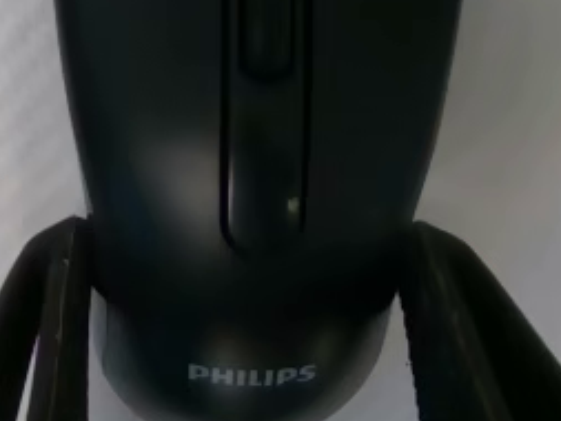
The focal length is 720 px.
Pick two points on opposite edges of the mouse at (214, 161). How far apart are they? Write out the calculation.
Physical size: about 5.2 cm
Edge pixels: (80, 161), (429, 161)
Size in the image = 429 - 80 = 349 px
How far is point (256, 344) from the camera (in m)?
0.11
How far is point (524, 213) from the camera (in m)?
0.14
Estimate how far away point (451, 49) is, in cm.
10.3
